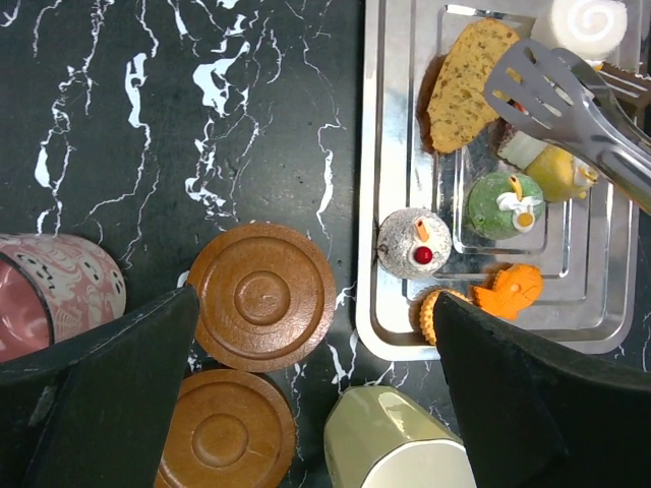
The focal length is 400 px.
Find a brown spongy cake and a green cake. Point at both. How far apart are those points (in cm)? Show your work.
Brown spongy cake: pixel (460, 112), depth ~ 30.5 cm
Green cake: pixel (516, 192), depth ~ 29.7 cm
Offset in the image plane ~ 7.4 cm
Depth offset = 30.5 - 29.7 = 0.8 cm
Straight-line distance = sqrt(offset in the image plane**2 + depth offset**2) = sqrt(7.4**2 + 0.8**2) = 7.4 cm
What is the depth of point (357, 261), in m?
0.312
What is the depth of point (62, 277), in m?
0.189
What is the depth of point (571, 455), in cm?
7.0
